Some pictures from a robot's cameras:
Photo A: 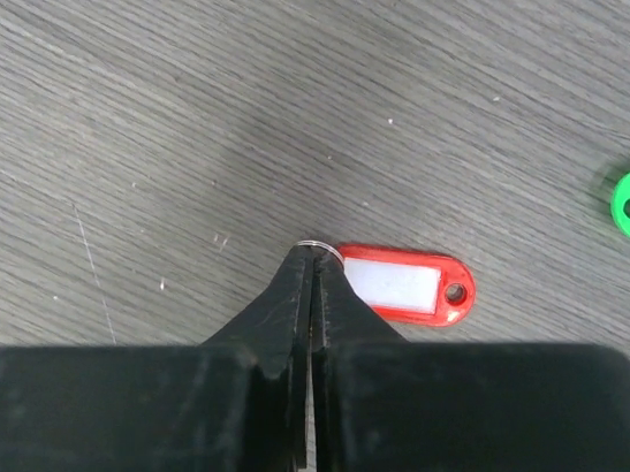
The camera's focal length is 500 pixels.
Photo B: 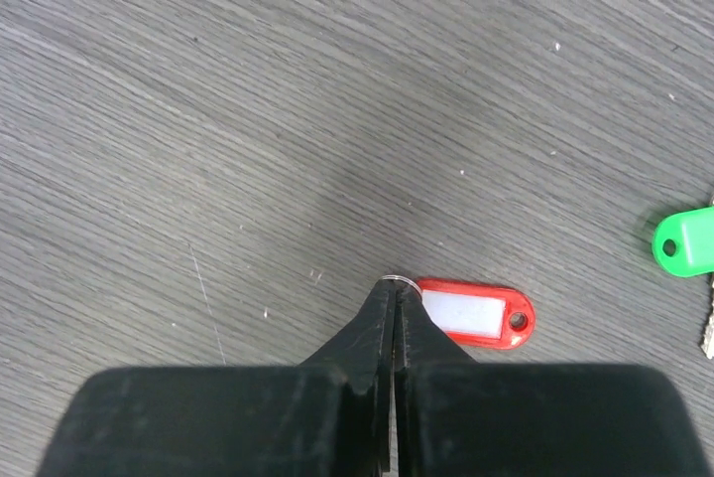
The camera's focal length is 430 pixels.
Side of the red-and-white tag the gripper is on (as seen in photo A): left
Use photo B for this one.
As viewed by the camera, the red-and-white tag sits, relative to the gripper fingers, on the right.
